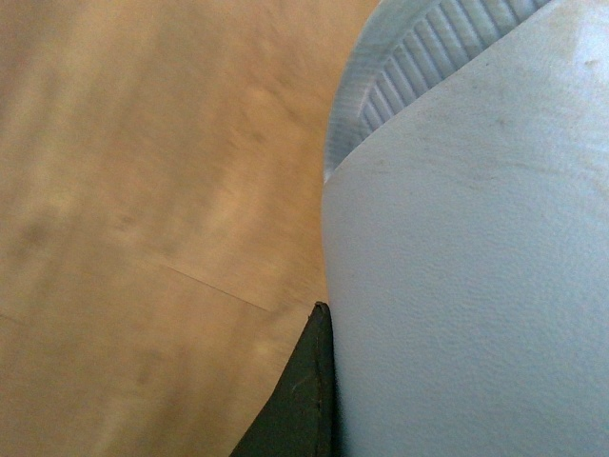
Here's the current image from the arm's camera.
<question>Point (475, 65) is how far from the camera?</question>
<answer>About 7.0cm.</answer>
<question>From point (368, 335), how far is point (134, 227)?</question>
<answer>About 37.2cm.</answer>
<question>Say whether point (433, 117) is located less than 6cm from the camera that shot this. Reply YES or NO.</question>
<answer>NO.</answer>
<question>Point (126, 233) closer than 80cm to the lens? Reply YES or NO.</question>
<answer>YES.</answer>
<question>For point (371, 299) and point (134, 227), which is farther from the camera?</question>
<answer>Point (134, 227).</answer>
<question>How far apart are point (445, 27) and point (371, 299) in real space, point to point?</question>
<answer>About 6.3cm.</answer>
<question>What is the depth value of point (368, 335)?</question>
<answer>About 7.2cm.</answer>
